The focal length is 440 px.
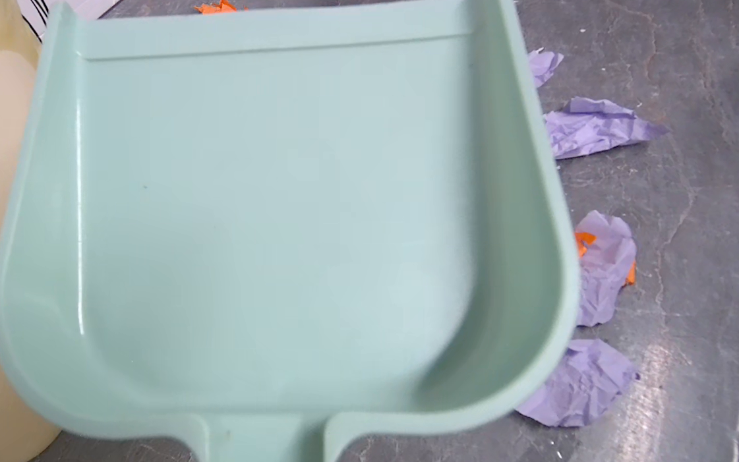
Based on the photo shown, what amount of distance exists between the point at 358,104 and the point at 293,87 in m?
0.022

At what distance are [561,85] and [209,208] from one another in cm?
41.6

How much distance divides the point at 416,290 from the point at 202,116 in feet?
0.272

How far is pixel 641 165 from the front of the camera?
1.338 feet

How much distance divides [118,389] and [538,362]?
0.342 ft

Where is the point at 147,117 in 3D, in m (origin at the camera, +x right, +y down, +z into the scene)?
(-0.072, -0.034, 0.131)

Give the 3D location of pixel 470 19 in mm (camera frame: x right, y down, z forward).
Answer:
(29, -62, 151)

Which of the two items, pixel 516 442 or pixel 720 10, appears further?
pixel 720 10

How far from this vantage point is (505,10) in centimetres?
14.4

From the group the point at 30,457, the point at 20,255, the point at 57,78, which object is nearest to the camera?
the point at 20,255

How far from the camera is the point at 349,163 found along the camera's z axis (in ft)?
0.455

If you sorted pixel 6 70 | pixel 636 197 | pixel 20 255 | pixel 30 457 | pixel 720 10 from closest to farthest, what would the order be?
pixel 20 255 → pixel 6 70 → pixel 30 457 → pixel 636 197 → pixel 720 10

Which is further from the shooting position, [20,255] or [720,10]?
[720,10]

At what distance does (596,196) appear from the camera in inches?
15.39

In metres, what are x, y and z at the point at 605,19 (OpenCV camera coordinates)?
(0.228, -0.199, 0.517)

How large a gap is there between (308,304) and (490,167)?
0.212ft

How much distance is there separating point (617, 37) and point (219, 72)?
0.474m

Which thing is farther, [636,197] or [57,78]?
[636,197]

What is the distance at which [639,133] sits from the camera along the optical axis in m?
0.406

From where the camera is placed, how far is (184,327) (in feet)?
0.392

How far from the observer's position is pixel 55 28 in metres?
0.124

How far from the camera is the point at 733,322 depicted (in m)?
0.336

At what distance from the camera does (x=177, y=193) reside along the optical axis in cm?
12.8
